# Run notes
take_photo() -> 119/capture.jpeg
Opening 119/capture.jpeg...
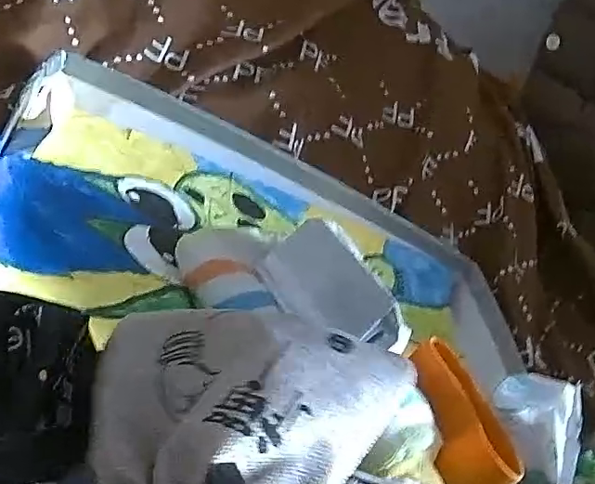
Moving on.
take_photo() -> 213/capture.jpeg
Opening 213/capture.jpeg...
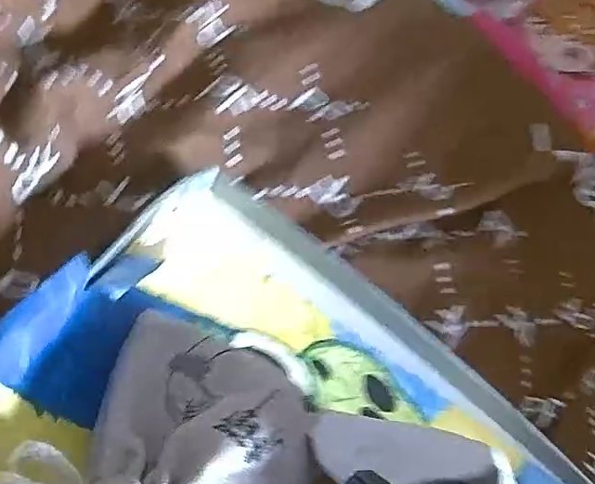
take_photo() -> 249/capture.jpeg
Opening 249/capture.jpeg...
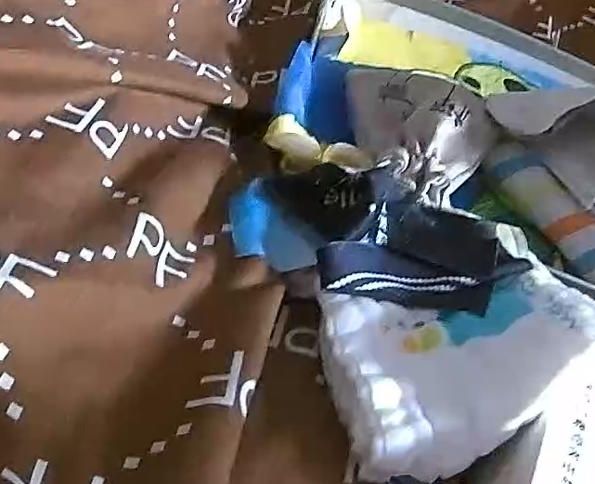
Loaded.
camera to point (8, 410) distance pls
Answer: Maybe 18.1 cm.
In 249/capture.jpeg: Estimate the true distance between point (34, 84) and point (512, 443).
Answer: 22.7 cm
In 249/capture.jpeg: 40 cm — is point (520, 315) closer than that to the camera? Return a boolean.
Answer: true
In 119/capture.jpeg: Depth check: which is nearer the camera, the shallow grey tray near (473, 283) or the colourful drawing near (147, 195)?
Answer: The colourful drawing is nearer.
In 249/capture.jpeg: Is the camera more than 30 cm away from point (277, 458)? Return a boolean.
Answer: false
